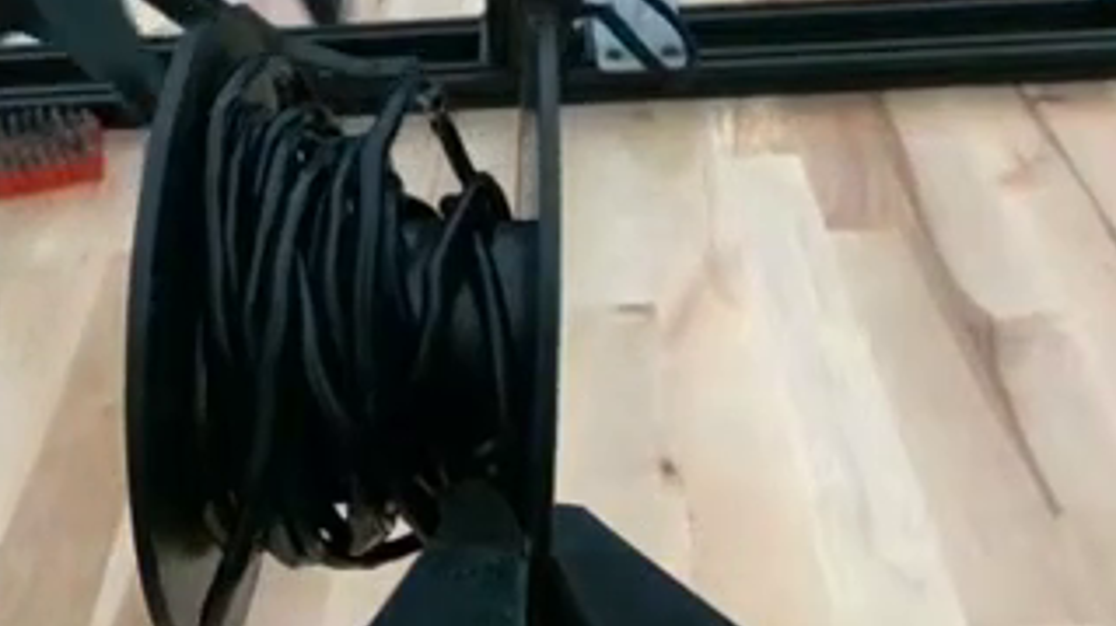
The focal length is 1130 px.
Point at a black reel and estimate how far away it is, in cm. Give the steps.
Location: (341, 306)
Endpoints: (127, 374), (554, 374)
Size in pixels = 554 - 127 = 427 px
Actual size ≈ 4.4 cm
Distance = focal length · actual size / size in pixels = 1130 · 4.4 / 427 = 11.6 cm
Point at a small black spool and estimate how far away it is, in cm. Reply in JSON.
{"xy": [180, 473], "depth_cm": 12.4}
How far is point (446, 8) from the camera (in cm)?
72.8
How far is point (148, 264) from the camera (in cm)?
12.0
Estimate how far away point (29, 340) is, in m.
0.529
